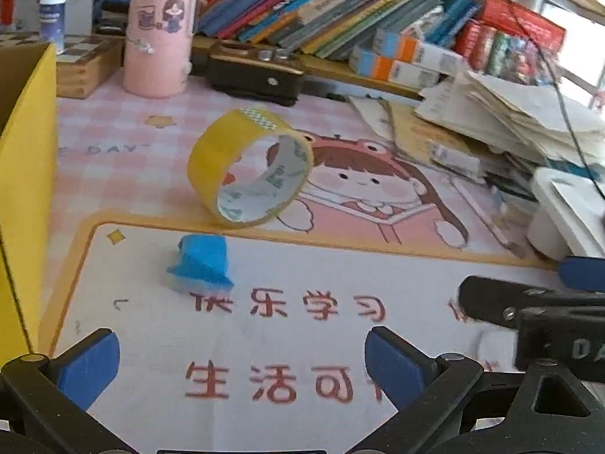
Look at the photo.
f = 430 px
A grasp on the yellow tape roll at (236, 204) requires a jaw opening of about 3 in.
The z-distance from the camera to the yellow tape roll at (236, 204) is 14 in.
